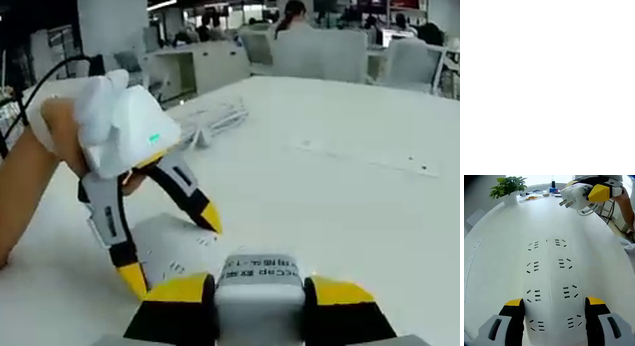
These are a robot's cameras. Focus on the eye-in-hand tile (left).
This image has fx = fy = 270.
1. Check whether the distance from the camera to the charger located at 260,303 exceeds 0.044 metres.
yep
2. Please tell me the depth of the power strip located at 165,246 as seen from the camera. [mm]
roughly 270 millimetres
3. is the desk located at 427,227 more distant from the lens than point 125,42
nope
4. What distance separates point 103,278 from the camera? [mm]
roughly 270 millimetres
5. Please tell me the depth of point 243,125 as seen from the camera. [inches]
roughly 24.3 inches
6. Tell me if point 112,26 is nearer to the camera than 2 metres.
nope
